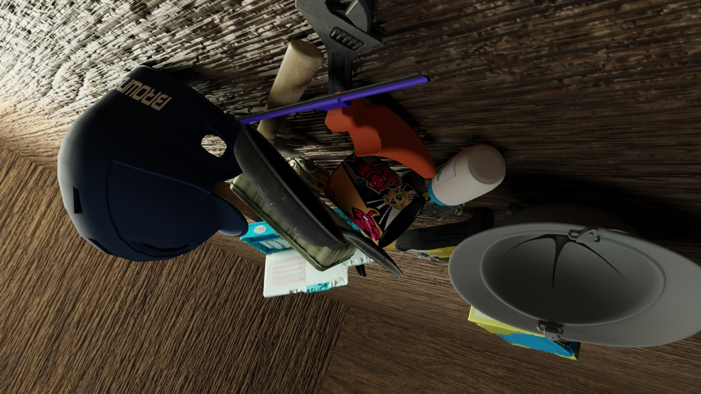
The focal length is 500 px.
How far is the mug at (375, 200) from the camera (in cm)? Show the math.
Edge pixels: (337, 166), (409, 226)
Actual size across the line of sight ≈ 12.0 cm
Size in pixels = √((409 - 337)² + (226 - 166)²) = 94 px
Distance = focal length · actual size / size in pixels = 500 · 12.0 / 94 = 63.8 cm
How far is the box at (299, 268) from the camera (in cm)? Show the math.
Edge pixels: (248, 224), (373, 262)
Actual size across the line of sight ≈ 22.8 cm
Size in pixels = √((373 - 248)² + (262 - 224)²) = 131 px
Distance = focal length · actual size / size in pixels = 500 · 22.8 / 131 = 87.0 cm
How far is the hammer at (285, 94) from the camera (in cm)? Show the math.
Edge pixels: (308, 41), (283, 155)
Actual size across the line of sight ≈ 13.4 cm
Size in pixels = √((308 - 283)² + (155 - 41)²) = 117 px
Distance = focal length · actual size / size in pixels = 500 · 13.4 / 117 = 57.3 cm
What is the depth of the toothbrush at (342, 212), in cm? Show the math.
Edge pixels: (333, 171), (365, 236)
Actual size across the line of sight ≈ 10.4 cm
Size in pixels = √((365 - 333)² + (236 - 171)²) = 72 px
Distance = focal length · actual size / size in pixels = 500 · 10.4 / 72 = 72.2 cm
